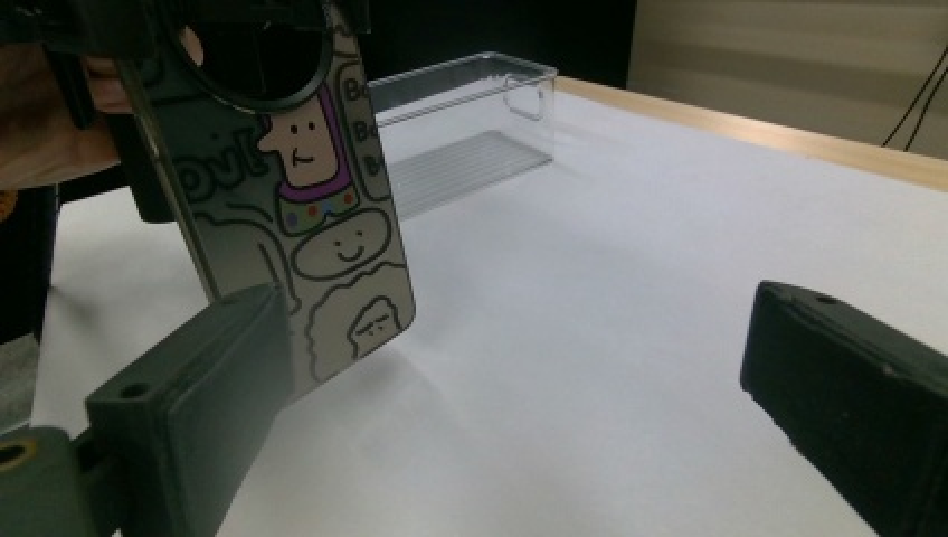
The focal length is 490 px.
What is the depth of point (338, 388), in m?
0.228
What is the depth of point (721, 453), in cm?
18.1
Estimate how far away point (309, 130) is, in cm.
17.0
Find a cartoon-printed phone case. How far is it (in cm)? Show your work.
Pixel: (262, 133)
Endpoints: (177, 215), (378, 145)
Apparent size = sqrt((378 - 177)^2 + (215 - 145)^2) = 213 px
Actual size ≈ 7.4 cm
Distance from the camera = focal length * actual size / apparent size = 490 * 7.4 / 213 = 17.0 cm
